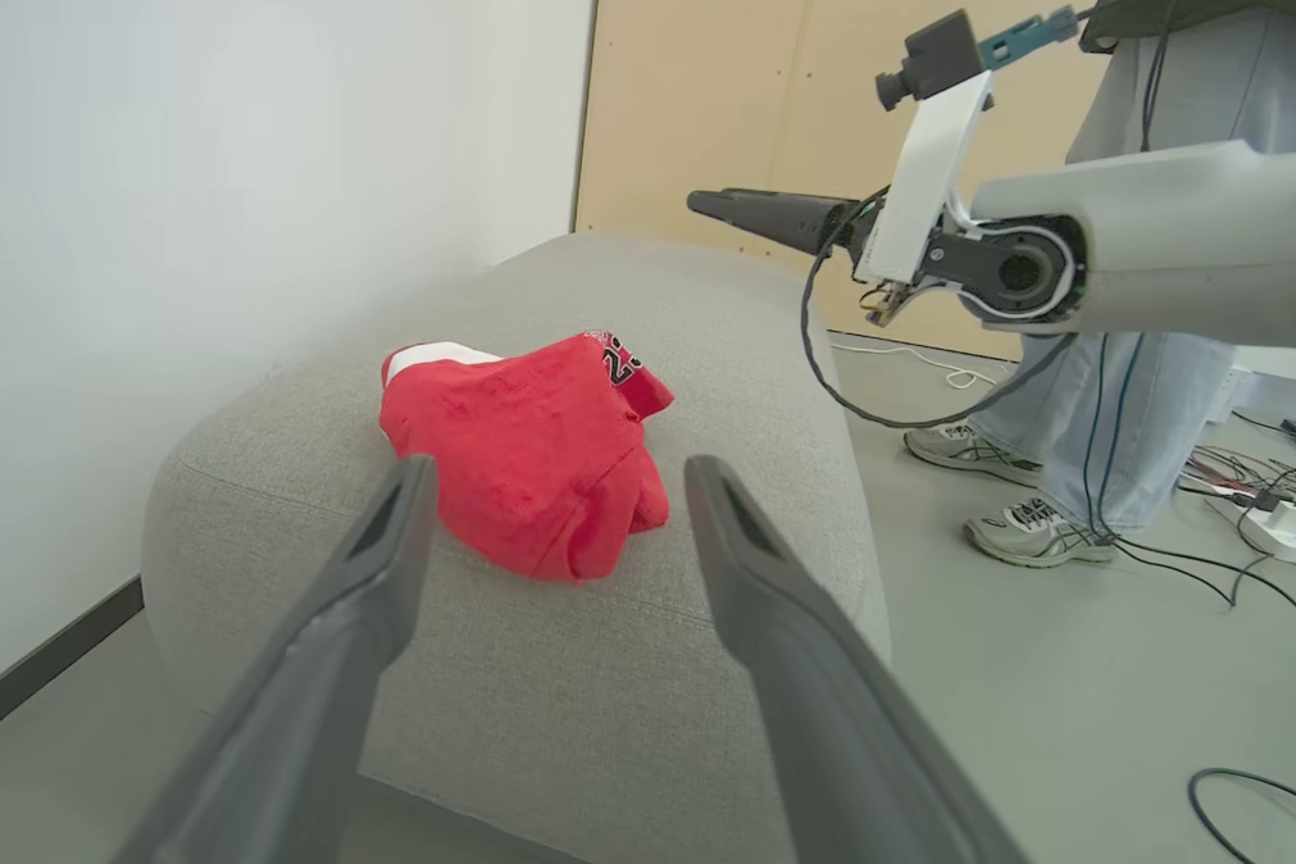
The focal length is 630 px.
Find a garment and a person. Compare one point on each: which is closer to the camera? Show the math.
Garment: pixel (522, 453), depth ≈ 34.7 cm
Person: pixel (1110, 428), depth ≈ 94.4 cm
Depths: 34.7 < 94.4
Answer: garment
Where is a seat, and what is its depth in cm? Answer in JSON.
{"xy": [549, 709], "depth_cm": 38.1}
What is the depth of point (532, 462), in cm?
34.3
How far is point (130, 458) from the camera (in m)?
0.69
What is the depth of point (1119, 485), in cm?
93.7
